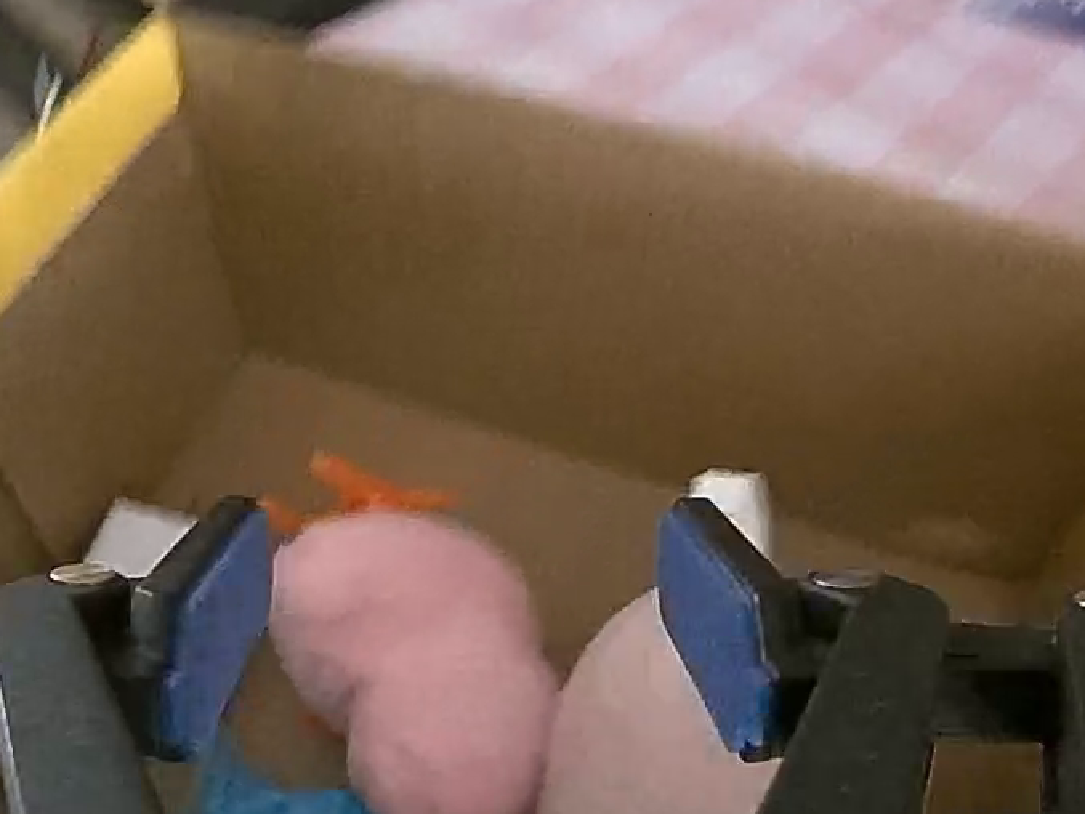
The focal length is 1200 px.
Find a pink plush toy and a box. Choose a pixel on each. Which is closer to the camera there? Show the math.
Pink plush toy: at (406, 632), depth ≈ 22.2 cm
Box: at (255, 255), depth ≈ 31.1 cm
Depths: 22.2 < 31.1
Closer to the camera: pink plush toy
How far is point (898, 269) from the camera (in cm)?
22.2
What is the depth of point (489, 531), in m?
0.30
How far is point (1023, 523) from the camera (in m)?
0.25
